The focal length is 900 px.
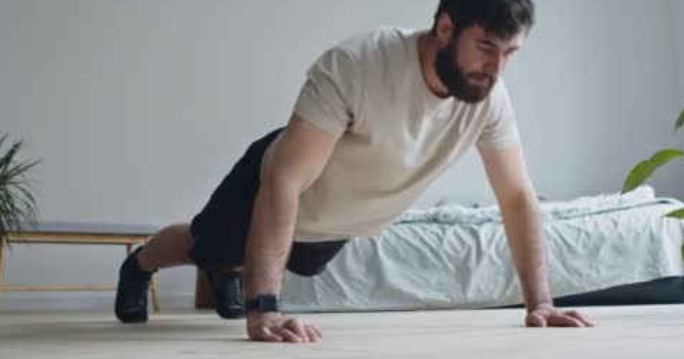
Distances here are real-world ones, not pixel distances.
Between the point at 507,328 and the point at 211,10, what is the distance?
327 cm

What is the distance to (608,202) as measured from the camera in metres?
3.85

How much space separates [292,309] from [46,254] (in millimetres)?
1489

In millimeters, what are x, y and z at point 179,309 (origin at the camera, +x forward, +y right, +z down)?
(4177, -741, 593)

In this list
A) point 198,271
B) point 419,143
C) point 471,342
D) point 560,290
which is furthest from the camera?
point 198,271

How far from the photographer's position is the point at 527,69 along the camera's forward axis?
203 inches

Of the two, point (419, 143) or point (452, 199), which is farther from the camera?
point (452, 199)

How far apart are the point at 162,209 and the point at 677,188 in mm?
2793

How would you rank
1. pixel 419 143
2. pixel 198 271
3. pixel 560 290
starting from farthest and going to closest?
1. pixel 198 271
2. pixel 560 290
3. pixel 419 143

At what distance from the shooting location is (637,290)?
3532mm

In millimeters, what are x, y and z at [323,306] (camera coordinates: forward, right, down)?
(3563, -70, 498)

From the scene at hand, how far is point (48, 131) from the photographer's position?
177 inches

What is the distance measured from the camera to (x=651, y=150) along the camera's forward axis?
16.7ft

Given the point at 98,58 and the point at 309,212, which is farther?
the point at 98,58

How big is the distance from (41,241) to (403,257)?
5.11 feet

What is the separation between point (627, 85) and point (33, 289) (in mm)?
3343

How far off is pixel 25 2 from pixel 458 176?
2427 millimetres

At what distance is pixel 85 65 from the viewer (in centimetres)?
460

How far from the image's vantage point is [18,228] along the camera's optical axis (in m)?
3.72

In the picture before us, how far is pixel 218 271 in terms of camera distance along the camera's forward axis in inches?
91.2

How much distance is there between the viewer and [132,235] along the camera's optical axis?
4.00 metres

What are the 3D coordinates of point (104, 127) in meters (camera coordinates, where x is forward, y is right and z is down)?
(4.57, -1.19, -0.26)

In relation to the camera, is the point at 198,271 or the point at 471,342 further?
the point at 198,271
